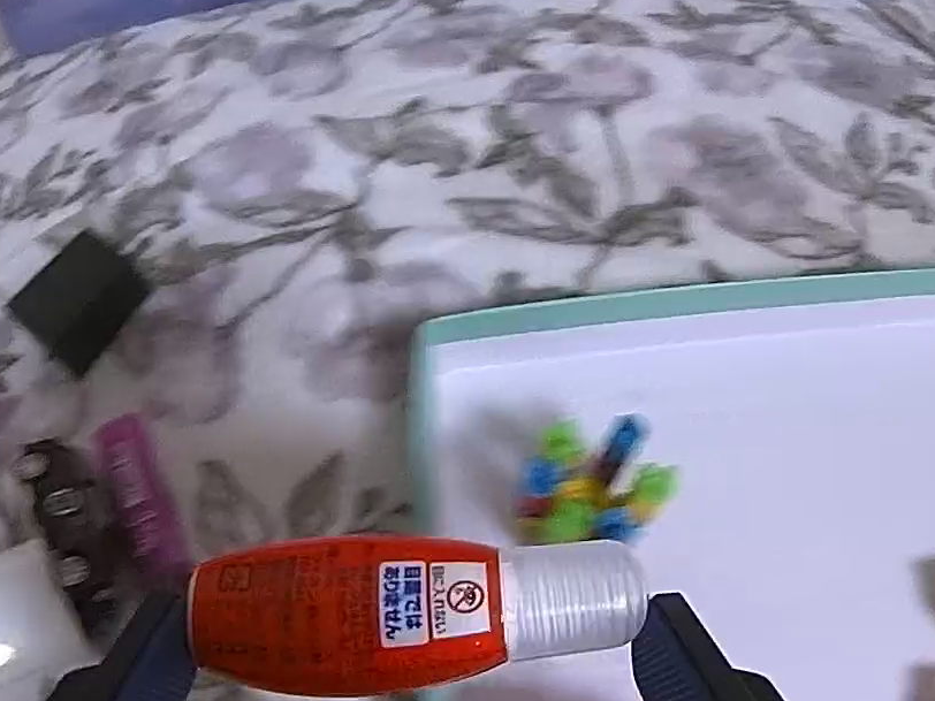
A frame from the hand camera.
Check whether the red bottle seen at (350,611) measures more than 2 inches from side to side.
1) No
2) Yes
1
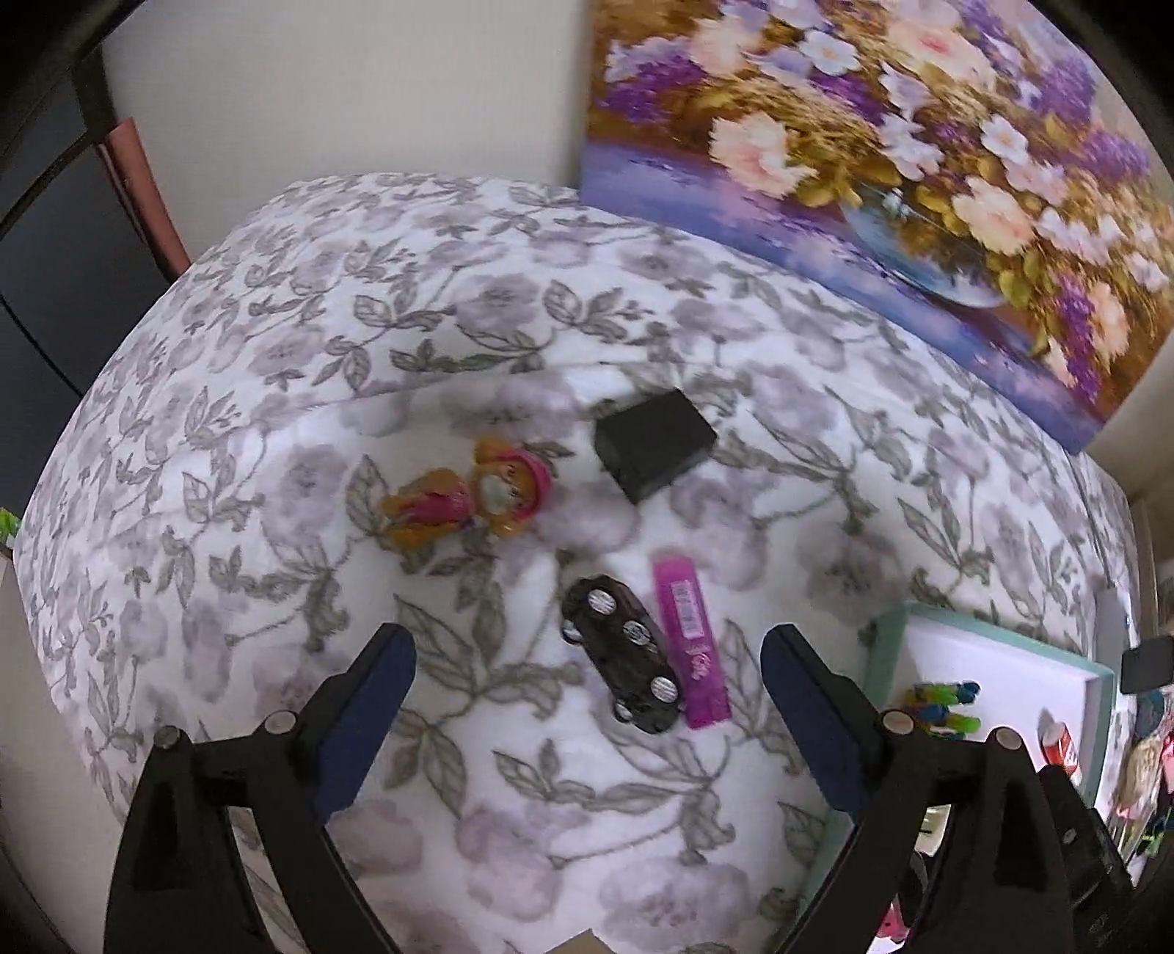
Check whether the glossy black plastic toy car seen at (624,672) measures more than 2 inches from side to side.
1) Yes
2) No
2
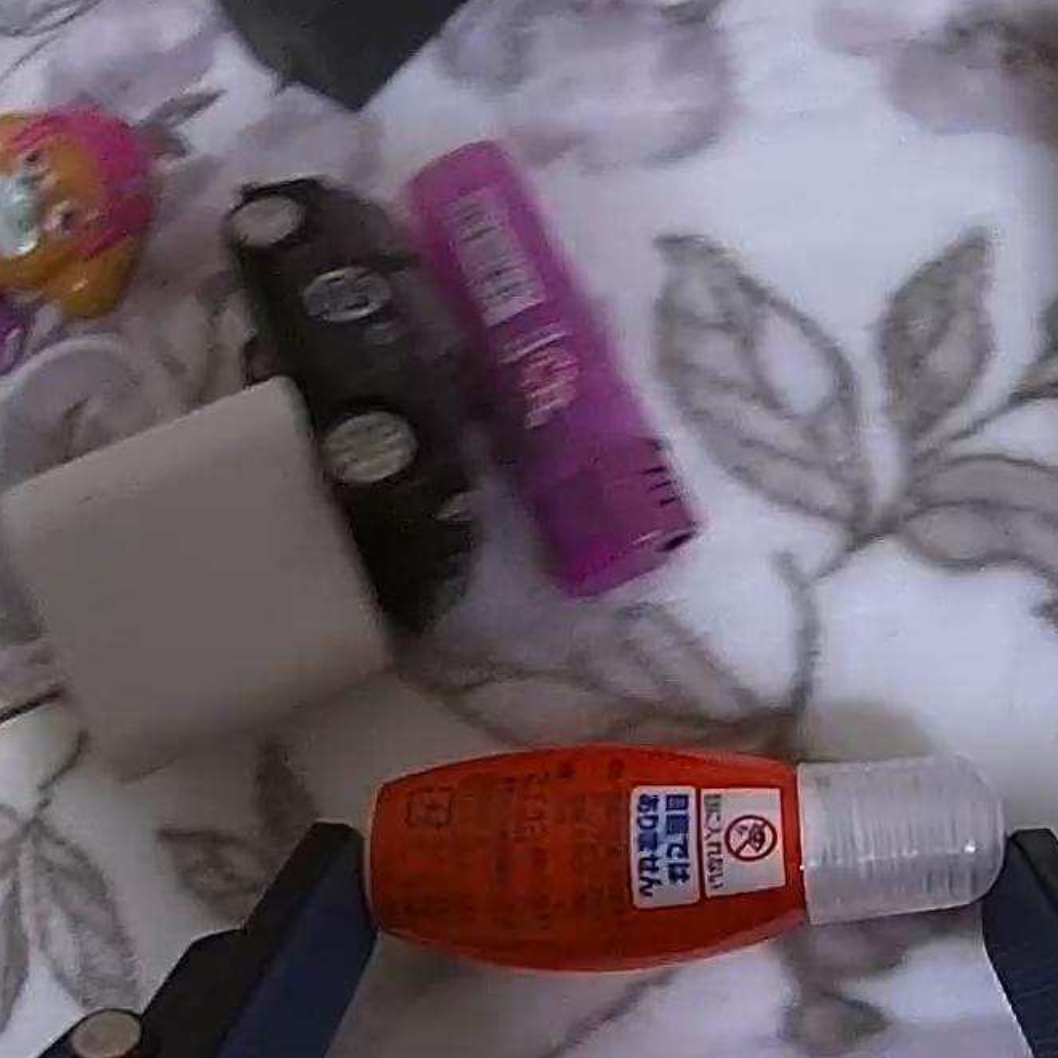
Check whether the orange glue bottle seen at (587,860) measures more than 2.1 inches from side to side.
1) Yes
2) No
2
